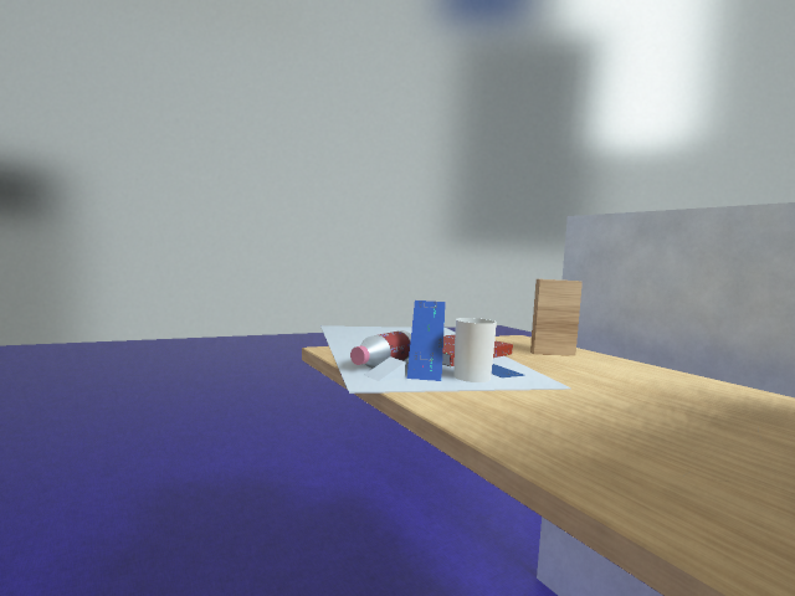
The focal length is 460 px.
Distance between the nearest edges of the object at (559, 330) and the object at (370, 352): 11.7 inches
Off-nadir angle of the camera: 85 deg
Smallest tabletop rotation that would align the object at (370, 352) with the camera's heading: 33 deg
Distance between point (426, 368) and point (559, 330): 15.6 inches
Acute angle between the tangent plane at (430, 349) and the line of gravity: 42 deg
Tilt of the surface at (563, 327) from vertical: 0 deg
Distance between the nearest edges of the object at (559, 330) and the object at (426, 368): 10.6 inches
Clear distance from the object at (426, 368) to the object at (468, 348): 0.7 inches
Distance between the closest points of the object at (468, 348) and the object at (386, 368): 3.3 inches
